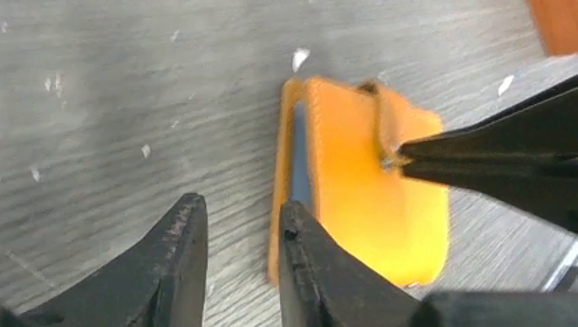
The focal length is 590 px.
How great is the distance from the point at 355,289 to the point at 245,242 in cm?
11.3

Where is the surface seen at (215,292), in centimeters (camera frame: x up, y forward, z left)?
(-4.0, 18.7, 2.4)

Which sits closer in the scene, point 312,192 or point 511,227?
point 312,192

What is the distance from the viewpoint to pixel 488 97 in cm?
38.4

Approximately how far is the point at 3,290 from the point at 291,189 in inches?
4.02

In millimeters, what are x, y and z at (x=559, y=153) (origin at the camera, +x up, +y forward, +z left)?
(3, 169, -75)

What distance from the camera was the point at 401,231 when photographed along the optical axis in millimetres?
241

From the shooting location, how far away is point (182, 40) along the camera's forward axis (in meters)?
0.179

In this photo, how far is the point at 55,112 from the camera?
0.475ft

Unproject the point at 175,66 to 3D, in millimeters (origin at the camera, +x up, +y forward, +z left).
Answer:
(30, 177, 35)

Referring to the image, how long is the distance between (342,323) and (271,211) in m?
0.140

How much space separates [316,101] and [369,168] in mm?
37

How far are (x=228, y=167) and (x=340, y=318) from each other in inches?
4.91

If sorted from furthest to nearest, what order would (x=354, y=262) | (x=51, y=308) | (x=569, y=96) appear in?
(x=569, y=96), (x=354, y=262), (x=51, y=308)

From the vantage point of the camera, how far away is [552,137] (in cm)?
17.1

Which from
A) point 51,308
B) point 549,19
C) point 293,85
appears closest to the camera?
point 51,308

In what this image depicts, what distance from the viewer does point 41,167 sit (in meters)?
0.142

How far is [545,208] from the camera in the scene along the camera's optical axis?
17.8cm

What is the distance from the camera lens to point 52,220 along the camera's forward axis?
144 mm

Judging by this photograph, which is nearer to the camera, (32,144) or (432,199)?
(32,144)

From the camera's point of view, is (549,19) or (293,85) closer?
(293,85)

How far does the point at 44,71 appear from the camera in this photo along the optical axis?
0.468 feet

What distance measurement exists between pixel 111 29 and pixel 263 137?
0.227 ft
